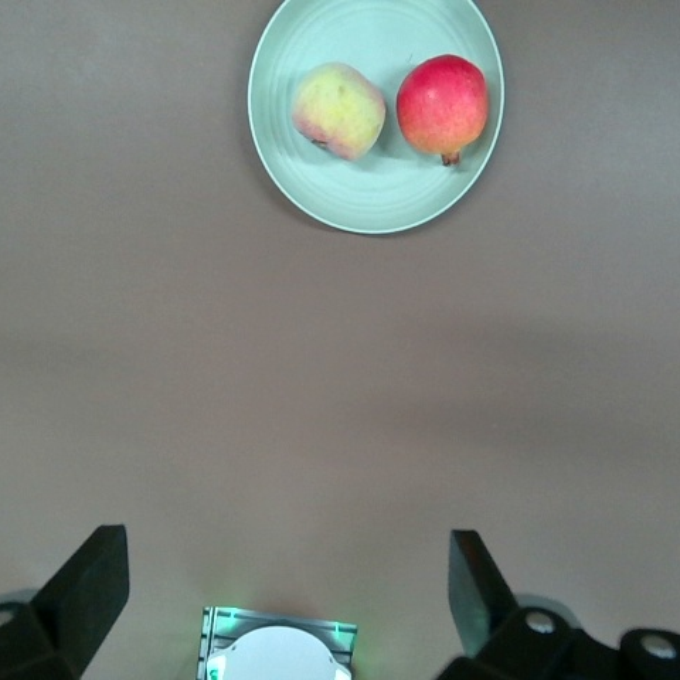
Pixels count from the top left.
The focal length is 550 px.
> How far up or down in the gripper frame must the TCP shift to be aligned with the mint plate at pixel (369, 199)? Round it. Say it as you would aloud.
six inches up
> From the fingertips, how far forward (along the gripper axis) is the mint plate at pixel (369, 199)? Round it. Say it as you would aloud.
fifteen inches
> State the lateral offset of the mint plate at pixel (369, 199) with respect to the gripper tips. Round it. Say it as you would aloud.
two inches to the right
